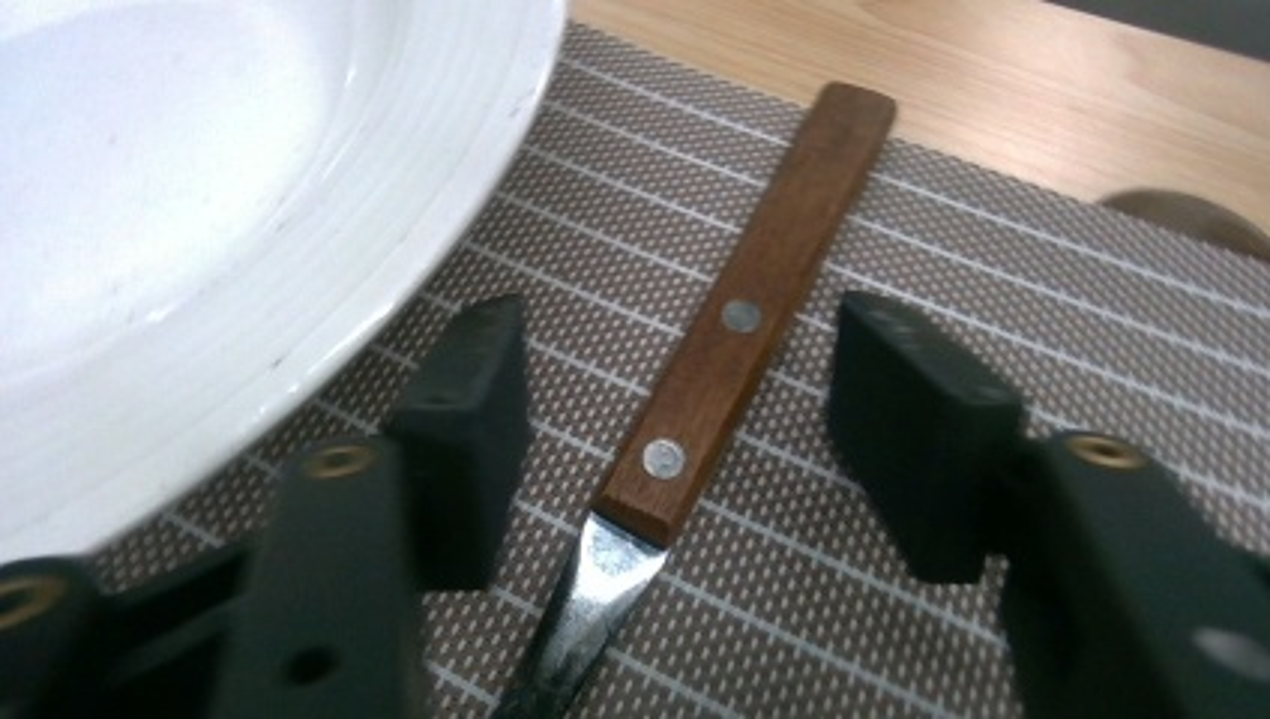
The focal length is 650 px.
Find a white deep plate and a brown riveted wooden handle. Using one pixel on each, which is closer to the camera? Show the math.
White deep plate: pixel (259, 151), depth ≈ 12.5 cm
Brown riveted wooden handle: pixel (717, 366), depth ≈ 10.3 cm
Compare the depths: 10.3 < 12.5
Answer: brown riveted wooden handle
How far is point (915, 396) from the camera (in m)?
0.08
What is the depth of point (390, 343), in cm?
11.6
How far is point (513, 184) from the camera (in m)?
0.13
